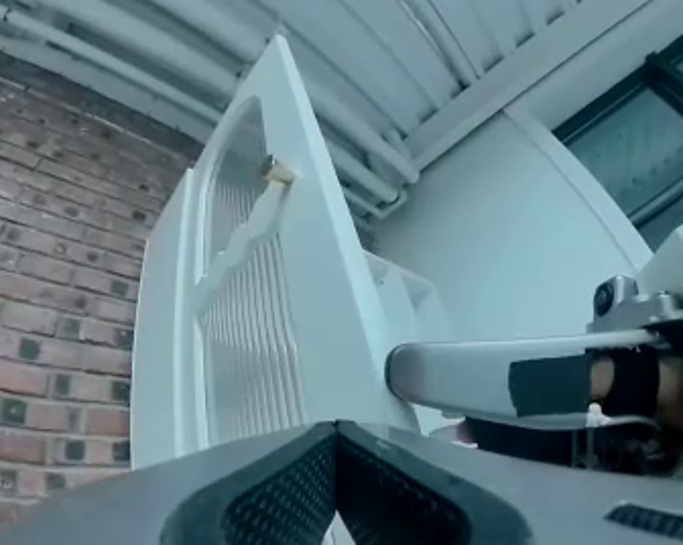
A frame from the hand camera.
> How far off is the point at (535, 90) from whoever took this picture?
135 centimetres.
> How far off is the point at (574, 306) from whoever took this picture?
108 centimetres.
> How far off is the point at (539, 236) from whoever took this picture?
125 centimetres.
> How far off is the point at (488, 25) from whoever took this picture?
128 centimetres.
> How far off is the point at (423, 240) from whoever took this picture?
166 centimetres.
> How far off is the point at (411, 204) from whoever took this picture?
178 centimetres.
